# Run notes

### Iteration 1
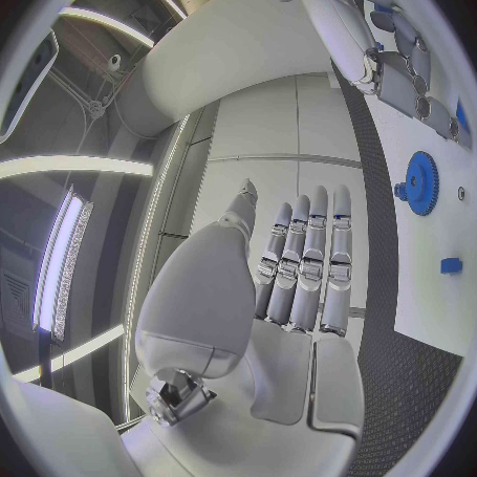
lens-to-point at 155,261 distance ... 63.1 inches
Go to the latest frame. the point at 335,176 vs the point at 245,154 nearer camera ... the point at 335,176

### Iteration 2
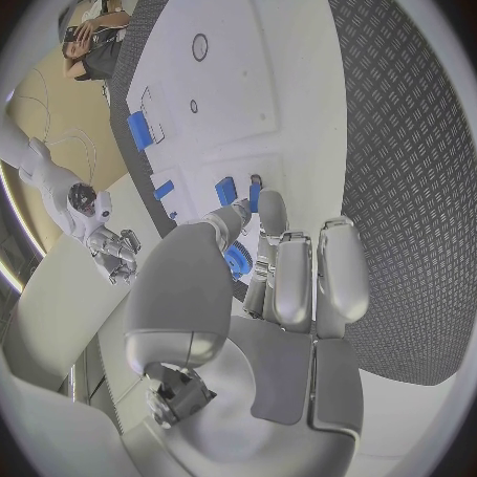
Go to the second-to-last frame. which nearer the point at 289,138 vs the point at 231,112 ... the point at 289,138
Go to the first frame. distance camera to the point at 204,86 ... 45.3 inches
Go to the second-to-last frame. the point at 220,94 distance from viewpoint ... 50.0 inches
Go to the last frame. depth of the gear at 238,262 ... 9.0 inches
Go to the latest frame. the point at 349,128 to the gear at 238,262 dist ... 7.9 inches
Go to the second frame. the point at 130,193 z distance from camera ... 48.5 inches
